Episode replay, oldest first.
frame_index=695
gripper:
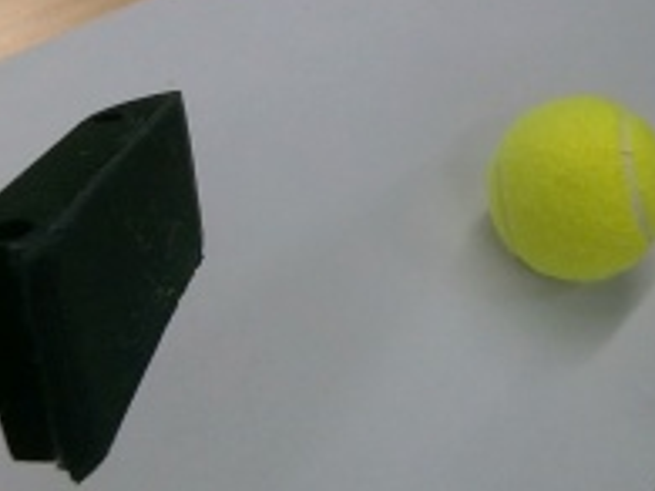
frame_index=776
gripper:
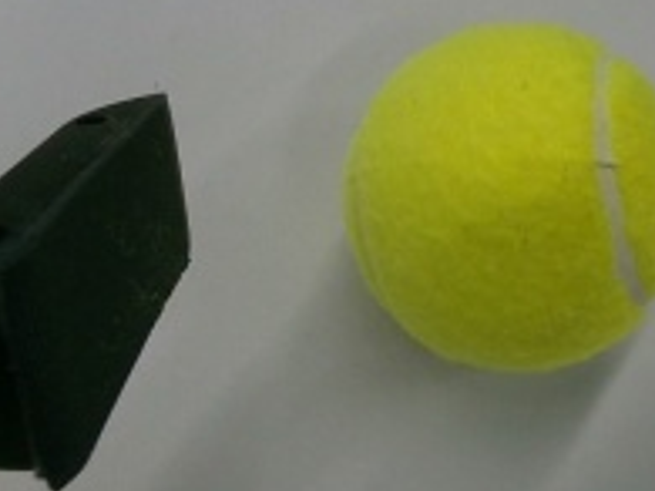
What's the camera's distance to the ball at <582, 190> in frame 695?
It's roughly 22.6 cm from the lens.
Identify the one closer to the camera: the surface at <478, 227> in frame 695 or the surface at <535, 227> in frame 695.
I'd say the surface at <535, 227> in frame 695.
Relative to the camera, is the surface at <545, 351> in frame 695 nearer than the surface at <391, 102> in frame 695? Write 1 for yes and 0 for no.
1
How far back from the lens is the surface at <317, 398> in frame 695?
I'd estimate 24.6 cm.
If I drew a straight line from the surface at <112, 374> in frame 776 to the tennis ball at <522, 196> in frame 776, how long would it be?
About 6.2 cm.
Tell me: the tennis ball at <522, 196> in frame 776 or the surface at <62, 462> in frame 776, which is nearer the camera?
The surface at <62, 462> in frame 776 is the nearer one.
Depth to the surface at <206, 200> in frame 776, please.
I'd say 17.4 cm.
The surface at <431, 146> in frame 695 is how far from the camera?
It's about 30.8 cm away.
